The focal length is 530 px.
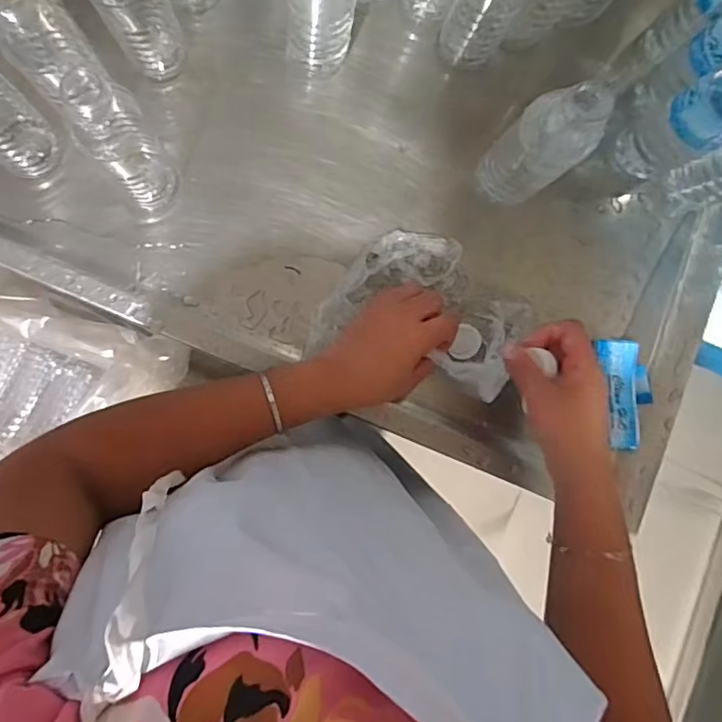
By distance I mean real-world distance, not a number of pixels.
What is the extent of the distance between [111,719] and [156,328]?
34.8cm

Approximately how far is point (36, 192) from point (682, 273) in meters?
0.636

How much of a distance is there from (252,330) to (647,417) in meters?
0.376

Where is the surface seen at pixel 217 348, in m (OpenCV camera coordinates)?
(-0.136, -0.014, 0.483)

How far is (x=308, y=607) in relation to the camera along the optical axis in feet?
0.691

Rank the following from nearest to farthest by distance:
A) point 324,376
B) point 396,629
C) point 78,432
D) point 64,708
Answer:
point 64,708 < point 396,629 < point 78,432 < point 324,376

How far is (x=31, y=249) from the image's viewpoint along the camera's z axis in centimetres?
45.8

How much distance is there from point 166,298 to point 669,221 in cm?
49.2

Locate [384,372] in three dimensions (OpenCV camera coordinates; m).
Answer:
(0.015, 0.006, 0.420)

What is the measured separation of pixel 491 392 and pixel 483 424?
0.116 feet

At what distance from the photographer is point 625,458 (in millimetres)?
527

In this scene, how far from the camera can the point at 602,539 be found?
40.0 centimetres

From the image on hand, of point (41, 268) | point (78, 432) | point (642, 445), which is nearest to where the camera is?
point (78, 432)

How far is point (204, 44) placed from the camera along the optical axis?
520 millimetres

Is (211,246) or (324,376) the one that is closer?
(324,376)

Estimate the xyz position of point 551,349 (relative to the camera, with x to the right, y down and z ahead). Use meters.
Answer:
(0.152, -0.013, 0.453)

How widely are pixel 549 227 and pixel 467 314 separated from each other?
11.6 cm

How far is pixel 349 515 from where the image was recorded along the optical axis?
0.316 meters

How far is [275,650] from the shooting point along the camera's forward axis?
0.214 metres

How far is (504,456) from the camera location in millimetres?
514

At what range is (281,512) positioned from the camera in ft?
0.903

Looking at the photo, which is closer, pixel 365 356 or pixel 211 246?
pixel 365 356
